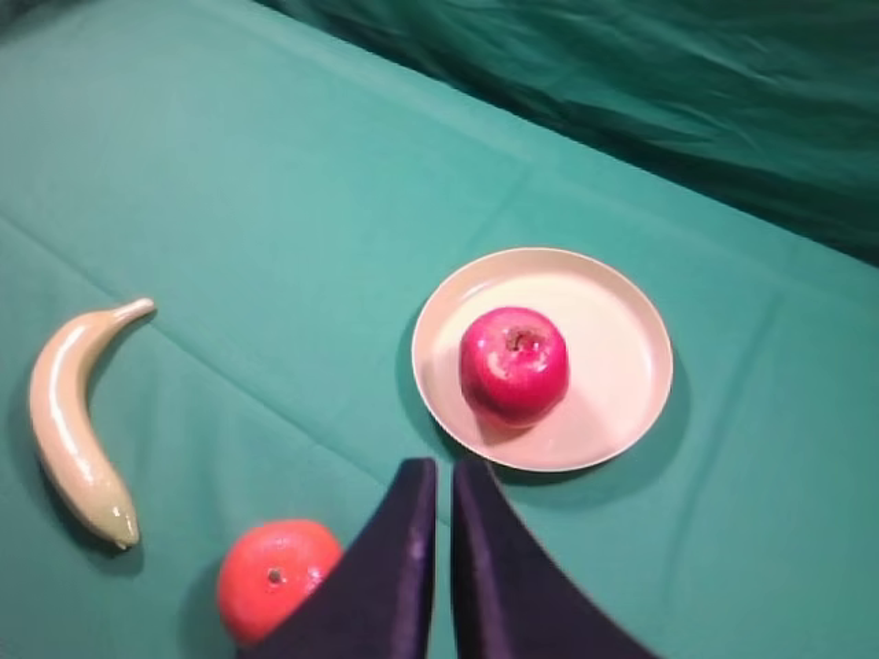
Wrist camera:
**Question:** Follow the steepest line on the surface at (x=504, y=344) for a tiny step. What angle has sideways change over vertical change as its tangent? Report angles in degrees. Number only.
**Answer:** 89

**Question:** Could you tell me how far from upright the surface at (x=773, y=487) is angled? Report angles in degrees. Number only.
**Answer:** 90

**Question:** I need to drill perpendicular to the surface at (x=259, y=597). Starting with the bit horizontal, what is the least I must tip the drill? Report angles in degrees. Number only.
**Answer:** 83

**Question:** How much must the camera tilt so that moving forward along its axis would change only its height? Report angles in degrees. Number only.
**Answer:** 32

